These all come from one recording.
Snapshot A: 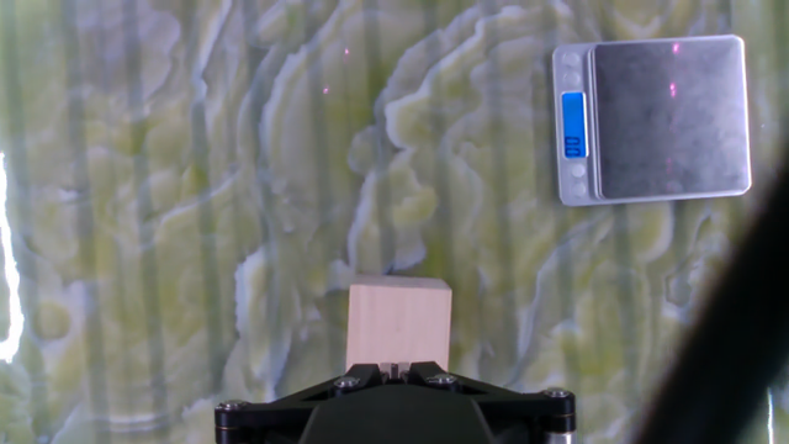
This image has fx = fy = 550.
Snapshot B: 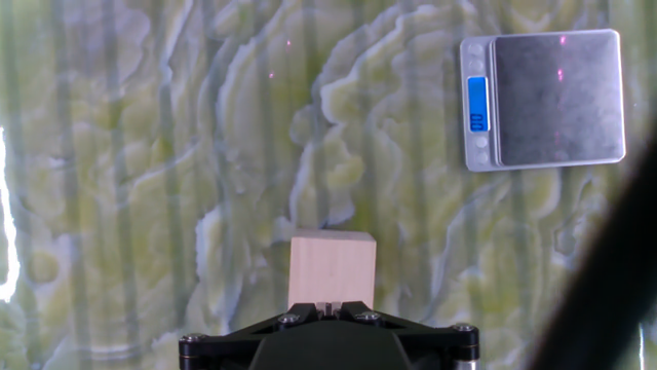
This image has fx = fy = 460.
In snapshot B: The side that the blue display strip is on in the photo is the right.
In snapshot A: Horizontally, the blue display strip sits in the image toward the right.
